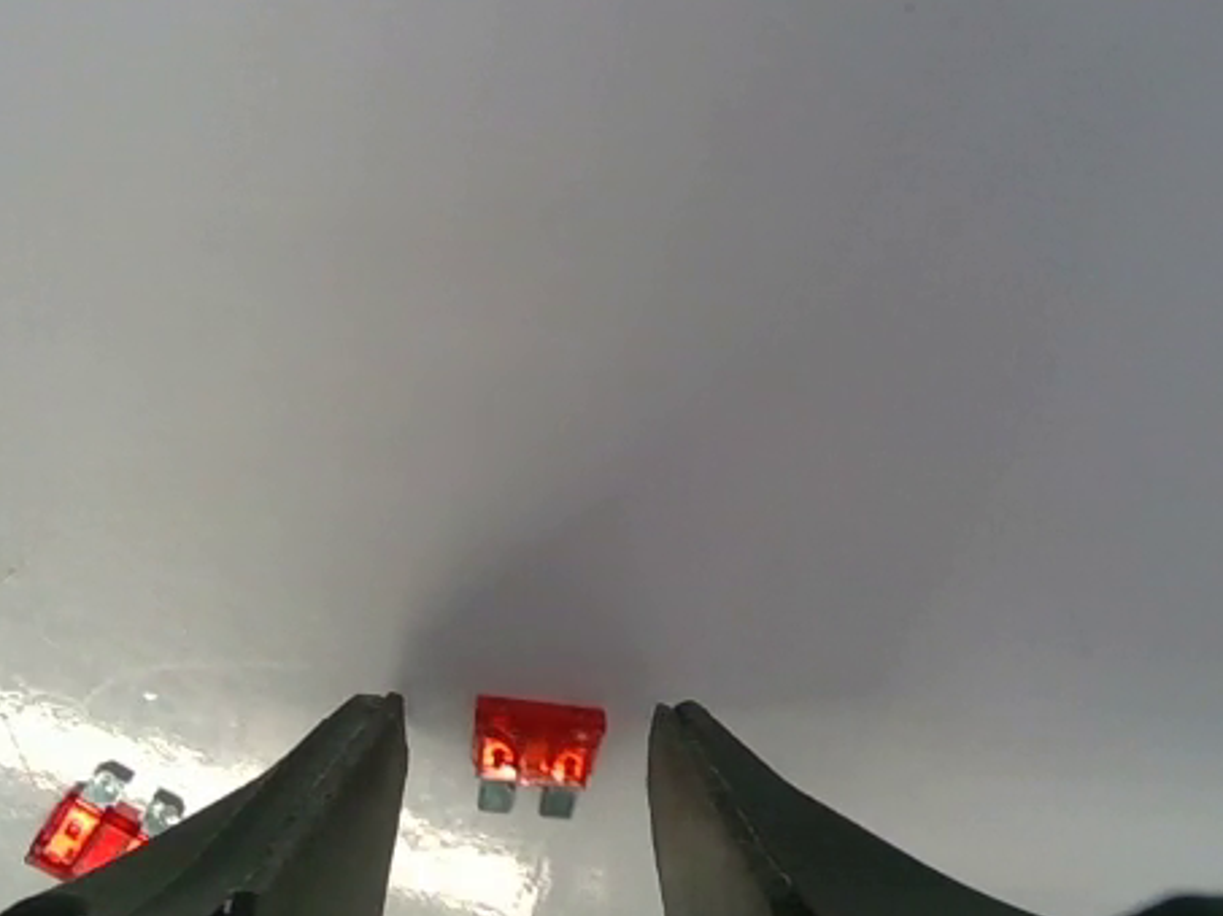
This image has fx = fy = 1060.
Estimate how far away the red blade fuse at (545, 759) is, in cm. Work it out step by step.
Real span ≈ 1.8 cm
Edges: (474, 752), (592, 765)
Span in the image = √((592 − 474)² + (765 − 752)²) = 119 px
Distance from the camera = focal length × real span ÷ span in the image = 1060 × 1.8 ÷ 119 = 16.0 cm
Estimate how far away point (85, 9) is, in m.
0.129
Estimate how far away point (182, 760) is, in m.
0.160
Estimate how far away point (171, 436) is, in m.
0.145
